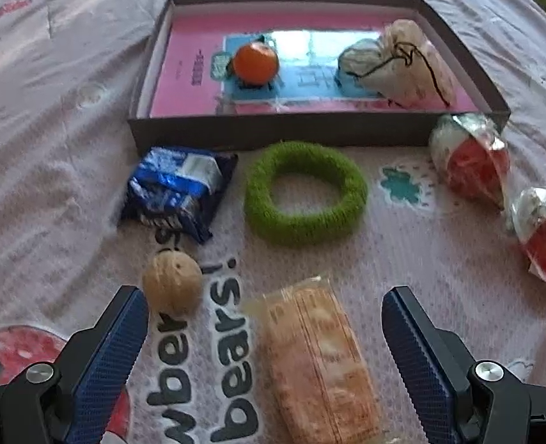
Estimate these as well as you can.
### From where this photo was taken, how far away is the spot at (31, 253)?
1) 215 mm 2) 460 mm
1)

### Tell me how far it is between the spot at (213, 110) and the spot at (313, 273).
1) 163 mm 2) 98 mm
1)

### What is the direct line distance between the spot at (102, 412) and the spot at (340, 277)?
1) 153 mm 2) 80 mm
1)

